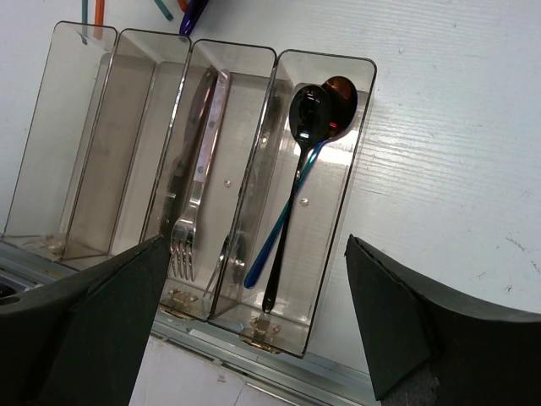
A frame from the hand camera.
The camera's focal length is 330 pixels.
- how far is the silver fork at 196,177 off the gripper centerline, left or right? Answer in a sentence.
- I need to move sideways to line up with the silver fork at 196,177, and the move is 6.8 cm to the left.
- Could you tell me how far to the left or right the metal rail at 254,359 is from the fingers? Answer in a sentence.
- The side-to-side move that centers the gripper on the metal rail at 254,359 is 0.9 cm to the left.
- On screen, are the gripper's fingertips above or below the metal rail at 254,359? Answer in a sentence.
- The gripper's fingertips appear above the metal rail at 254,359 in the photo.
